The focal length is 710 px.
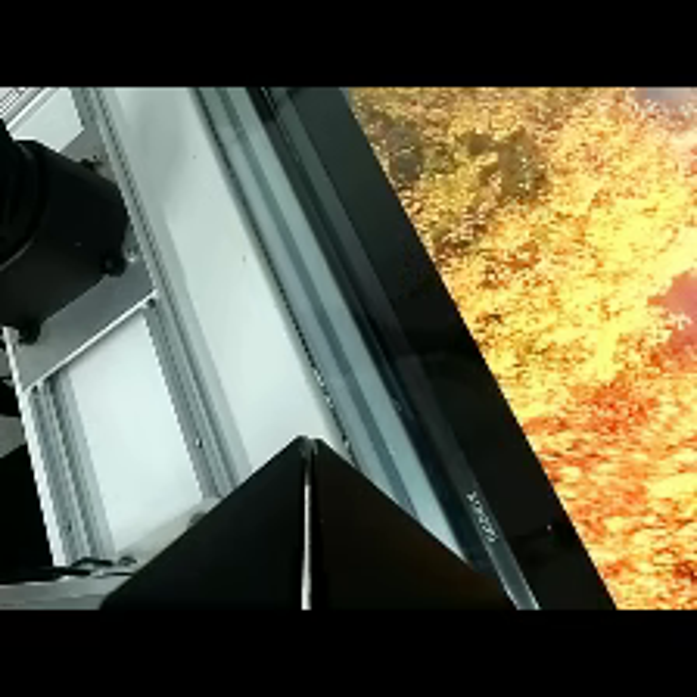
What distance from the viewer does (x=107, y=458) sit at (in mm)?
505

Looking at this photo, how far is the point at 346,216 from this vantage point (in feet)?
1.434

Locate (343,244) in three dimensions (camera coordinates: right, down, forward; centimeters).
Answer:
(2.5, -8.7, 43.5)

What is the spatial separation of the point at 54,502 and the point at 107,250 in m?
0.183

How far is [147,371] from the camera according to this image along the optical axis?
502mm

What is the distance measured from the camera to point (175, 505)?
46.2cm

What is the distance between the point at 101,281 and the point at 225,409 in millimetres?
151

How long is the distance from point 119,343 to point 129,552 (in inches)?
5.95

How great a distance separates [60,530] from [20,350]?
0.494ft

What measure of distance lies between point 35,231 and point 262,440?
0.195 m

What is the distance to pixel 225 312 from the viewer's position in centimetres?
47.4

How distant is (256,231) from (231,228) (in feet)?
0.071

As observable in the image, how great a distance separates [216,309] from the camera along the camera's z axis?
480mm

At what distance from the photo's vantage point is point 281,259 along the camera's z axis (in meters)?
0.456

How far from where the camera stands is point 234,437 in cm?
45.0

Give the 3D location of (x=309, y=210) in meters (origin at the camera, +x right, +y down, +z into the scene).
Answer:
(0.004, -0.113, 0.456)

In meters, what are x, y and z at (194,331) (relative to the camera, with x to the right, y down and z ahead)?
(-0.074, -0.037, 0.488)

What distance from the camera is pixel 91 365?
0.535 m
